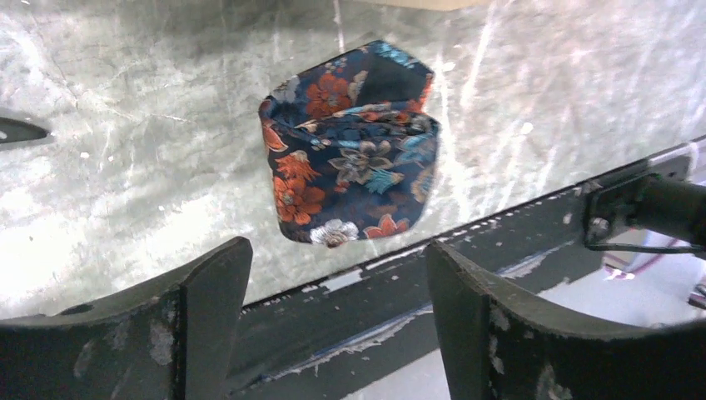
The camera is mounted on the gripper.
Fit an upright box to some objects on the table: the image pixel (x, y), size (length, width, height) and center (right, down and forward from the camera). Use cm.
- floral fabric pouch: [351, 146], [12.6, 10.1, 6.7], [1.1, -3.5, 21.3] cm

